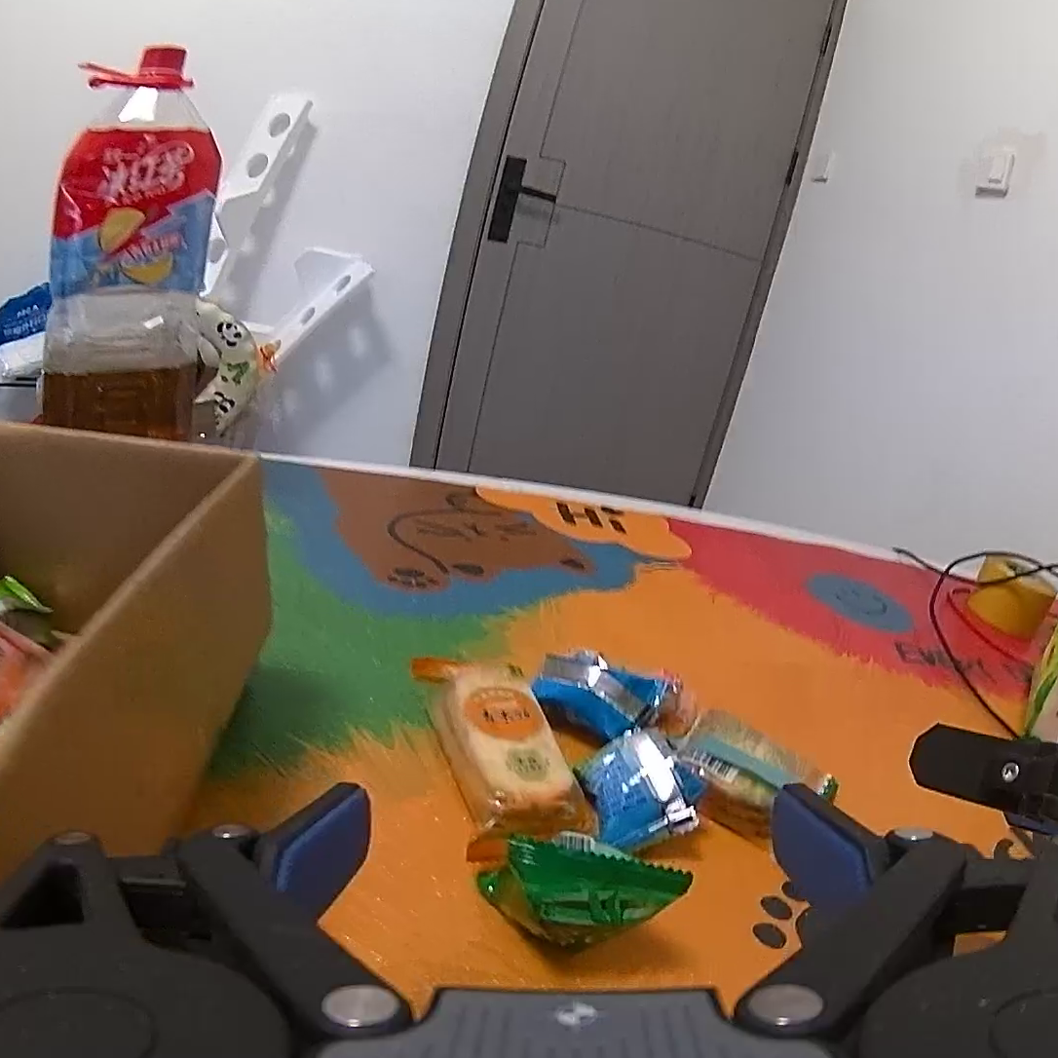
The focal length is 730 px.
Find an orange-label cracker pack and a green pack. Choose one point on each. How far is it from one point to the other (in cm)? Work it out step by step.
Orange-label cracker pack: at (504, 742), depth ≈ 26.2 cm
Green pack: at (585, 889), depth ≈ 19.4 cm
Offset in the image plane ≈ 4.2 cm
Depth offset = 26.2 - 19.4 = 6.8 cm
Total distance = √(offset in the image plane² + depth offset²) = √(4.2² + 6.8²) = 8.0 cm
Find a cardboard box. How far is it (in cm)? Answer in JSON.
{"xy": [124, 653], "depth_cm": 14.7}
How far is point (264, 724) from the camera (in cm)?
27.1
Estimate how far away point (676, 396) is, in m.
1.976
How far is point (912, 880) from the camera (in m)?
0.082
